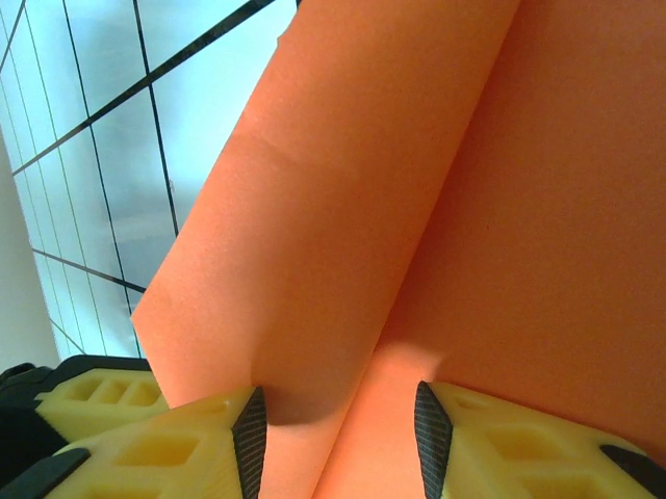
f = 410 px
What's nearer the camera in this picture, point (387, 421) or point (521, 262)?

point (521, 262)

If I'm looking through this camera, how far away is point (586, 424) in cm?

7.0

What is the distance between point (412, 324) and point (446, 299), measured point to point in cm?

1.2

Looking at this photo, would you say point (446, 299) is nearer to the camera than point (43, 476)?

no

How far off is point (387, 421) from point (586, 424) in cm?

4.7

